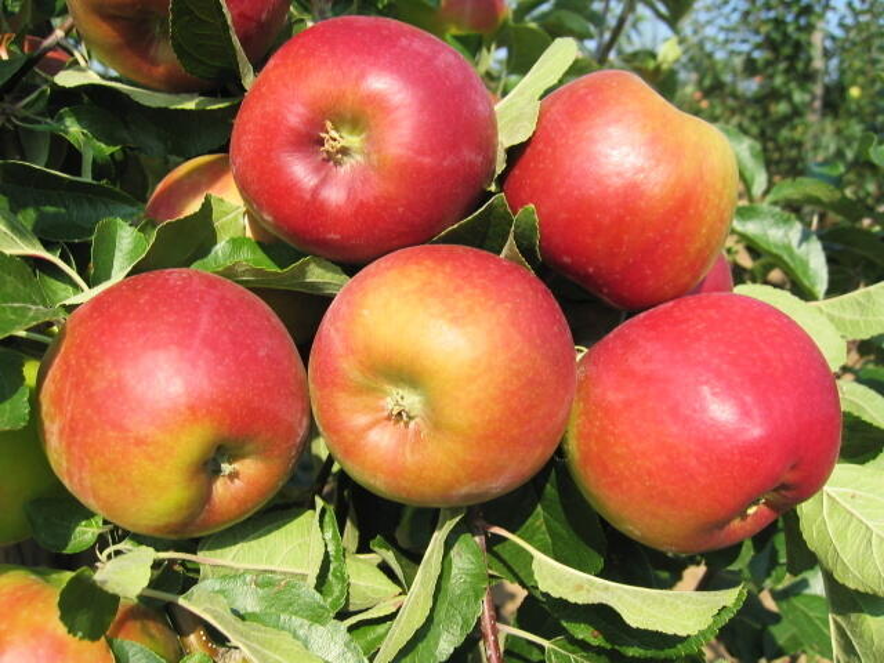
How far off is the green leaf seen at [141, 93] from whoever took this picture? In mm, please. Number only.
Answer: 400
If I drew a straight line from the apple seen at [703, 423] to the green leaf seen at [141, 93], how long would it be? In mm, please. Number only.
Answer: 209
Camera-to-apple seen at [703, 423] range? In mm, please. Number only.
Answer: 346
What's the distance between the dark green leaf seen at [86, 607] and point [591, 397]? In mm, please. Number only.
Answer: 158
